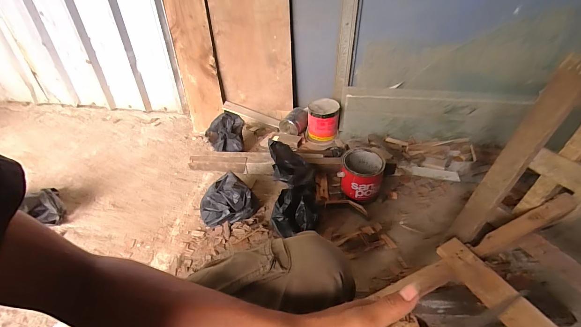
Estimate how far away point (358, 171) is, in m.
0.968
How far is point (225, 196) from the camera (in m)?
0.941
